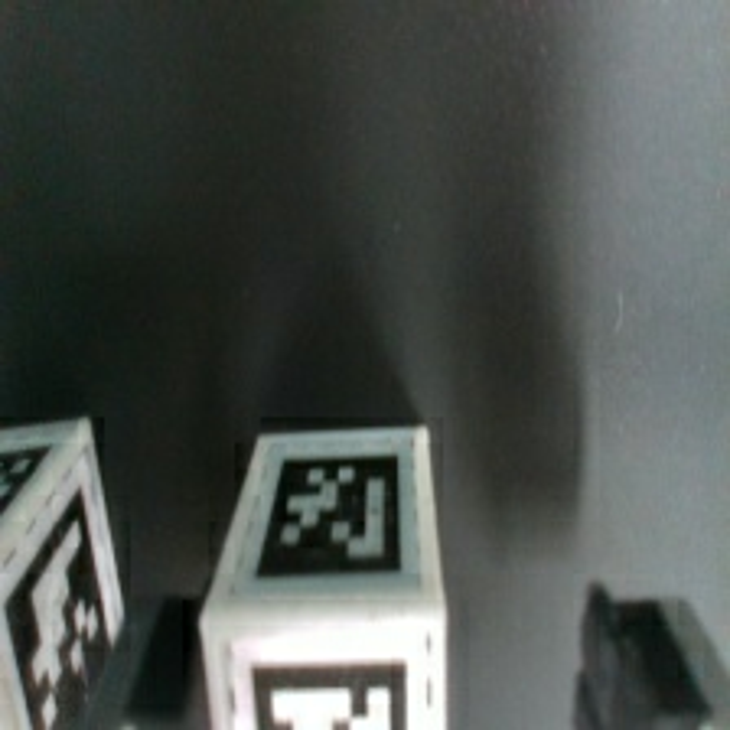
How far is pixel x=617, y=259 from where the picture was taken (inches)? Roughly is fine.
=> Around 3 in.
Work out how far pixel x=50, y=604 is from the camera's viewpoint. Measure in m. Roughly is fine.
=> Around 0.08 m.
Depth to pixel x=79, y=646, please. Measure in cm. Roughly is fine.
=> Around 9 cm.
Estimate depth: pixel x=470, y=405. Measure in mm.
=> Around 91 mm.
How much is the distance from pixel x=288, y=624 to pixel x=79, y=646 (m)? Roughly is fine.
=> Around 0.05 m.
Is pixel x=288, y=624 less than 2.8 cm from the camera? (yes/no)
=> No.
